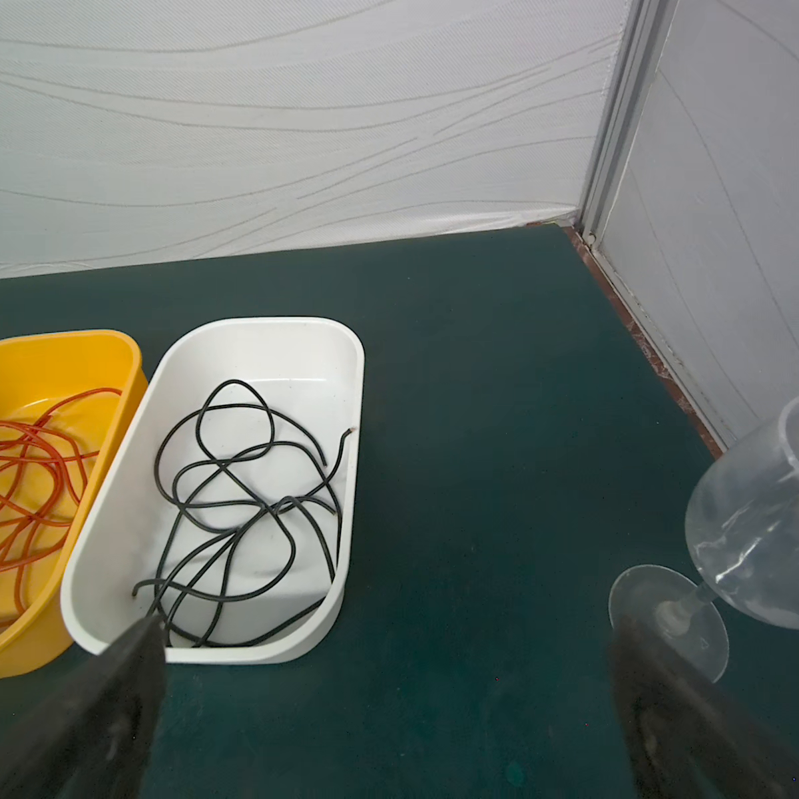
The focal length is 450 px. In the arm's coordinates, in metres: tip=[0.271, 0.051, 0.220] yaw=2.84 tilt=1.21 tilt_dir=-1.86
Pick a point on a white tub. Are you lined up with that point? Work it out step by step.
White tub: at (300, 359)
Spot straight below the gripper: (393, 763)
Offset right in the image ≈ -0.080 m
Offset up in the image ≈ 0.278 m
Image right, in the arm's axes = (cos(yaw), sin(yaw)) = (cos(2.84), sin(2.84)) = (-0.955, 0.297)
Image up, in the arm's axes = (-sin(yaw), cos(yaw)) = (-0.297, -0.955)
Move = offset right × image right + offset up × image up = -0.080 × (-0.955, 0.297) + 0.278 × (-0.297, -0.955) = (-0.006, -0.289) m
New position = tip + move = (0.271, 0.051) + (-0.006, -0.289) = (0.265, -0.238) m
Length of the move = √((-0.006)² + (-0.289)²) = 0.289 m
Lined up (within 0.02 m)? 0.289 ≥ 0.02, so no
